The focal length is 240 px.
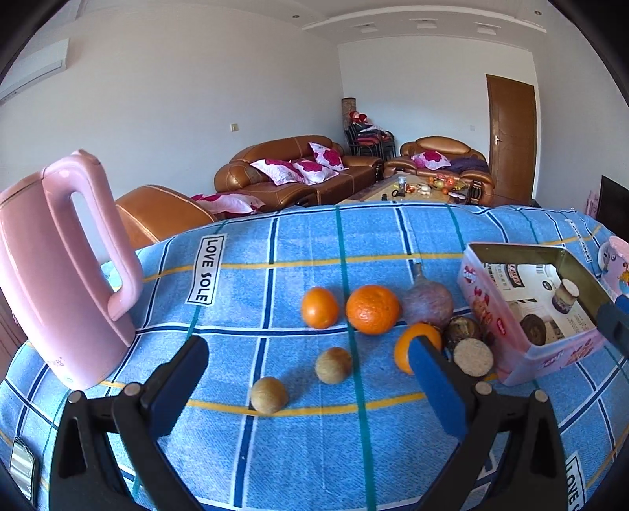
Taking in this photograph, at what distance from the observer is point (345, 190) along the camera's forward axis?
2.362 m

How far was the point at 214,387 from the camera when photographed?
6.40 inches

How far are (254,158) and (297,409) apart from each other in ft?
8.010

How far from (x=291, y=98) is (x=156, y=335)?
11.107 ft

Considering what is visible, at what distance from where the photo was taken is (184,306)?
0.235 m

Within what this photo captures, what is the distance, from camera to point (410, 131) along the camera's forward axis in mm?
3245

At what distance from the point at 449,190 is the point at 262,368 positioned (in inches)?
75.16

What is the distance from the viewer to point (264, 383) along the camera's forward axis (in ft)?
0.484

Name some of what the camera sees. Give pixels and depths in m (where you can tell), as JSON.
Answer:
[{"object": "small round jar", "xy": [565, 296]}, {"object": "purple-brown fruit", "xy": [426, 302], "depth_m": 0.170}, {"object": "cork lid", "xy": [473, 357], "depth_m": 0.130}, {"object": "pink kettle", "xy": [58, 267]}, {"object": "pink tin box", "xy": [507, 333], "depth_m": 0.129}, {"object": "dark round fruit", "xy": [461, 328], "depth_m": 0.161}]

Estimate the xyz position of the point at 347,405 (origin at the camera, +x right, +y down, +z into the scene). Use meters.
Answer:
(0.028, 0.094, 0.145)

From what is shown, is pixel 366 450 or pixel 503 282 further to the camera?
pixel 503 282

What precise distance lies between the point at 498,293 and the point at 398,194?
1.546 m

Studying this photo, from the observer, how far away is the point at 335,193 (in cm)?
222.0

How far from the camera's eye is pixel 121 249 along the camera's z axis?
16.4 cm

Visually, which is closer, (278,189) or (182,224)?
(182,224)

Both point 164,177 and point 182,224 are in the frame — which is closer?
point 182,224

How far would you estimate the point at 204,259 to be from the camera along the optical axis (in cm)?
26.7

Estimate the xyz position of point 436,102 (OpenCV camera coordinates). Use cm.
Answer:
(206.2, -265.6, 275.0)
